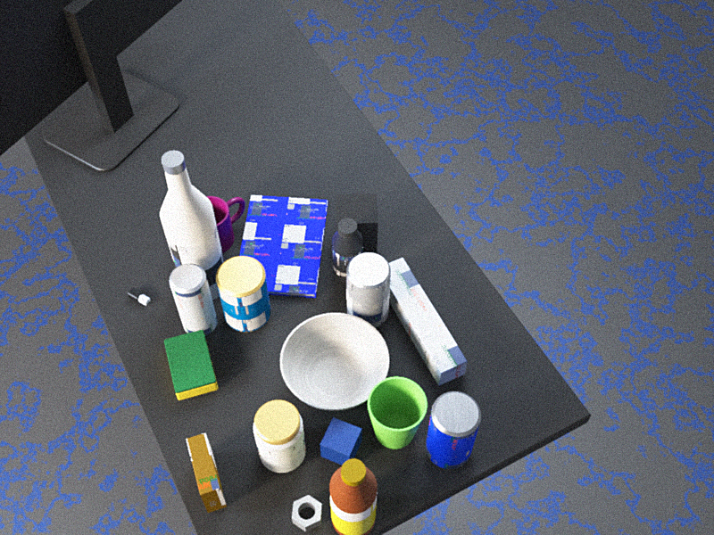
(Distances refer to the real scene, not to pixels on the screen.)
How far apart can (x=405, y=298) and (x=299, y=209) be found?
0.884 feet

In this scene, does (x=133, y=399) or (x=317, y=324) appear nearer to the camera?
(x=317, y=324)

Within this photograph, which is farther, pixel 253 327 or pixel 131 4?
pixel 131 4

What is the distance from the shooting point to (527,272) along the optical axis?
2426mm

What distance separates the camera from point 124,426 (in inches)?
84.82

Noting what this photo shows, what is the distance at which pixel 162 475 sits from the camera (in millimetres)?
2081

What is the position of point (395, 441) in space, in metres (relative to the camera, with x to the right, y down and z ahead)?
(0.055, 0.245, 1.196)

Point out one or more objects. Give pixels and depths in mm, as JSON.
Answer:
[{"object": "sponge", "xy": [190, 365], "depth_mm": 1274}, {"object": "bottle", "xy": [345, 247], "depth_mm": 1320}, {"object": "box", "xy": [361, 216], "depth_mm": 1361}, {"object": "cup", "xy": [396, 410], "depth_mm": 1253}]

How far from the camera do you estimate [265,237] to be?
1.433m

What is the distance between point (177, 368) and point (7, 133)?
0.484 m

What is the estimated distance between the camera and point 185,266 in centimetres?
124.9

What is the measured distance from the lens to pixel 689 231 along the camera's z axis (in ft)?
8.239

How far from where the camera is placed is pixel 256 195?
1.484 metres

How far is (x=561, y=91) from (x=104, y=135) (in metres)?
1.752

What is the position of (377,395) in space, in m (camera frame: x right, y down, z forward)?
(0.028, 0.181, 1.202)

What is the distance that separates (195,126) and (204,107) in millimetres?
50

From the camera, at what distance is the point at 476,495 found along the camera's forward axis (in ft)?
6.743

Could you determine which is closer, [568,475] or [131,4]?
[131,4]
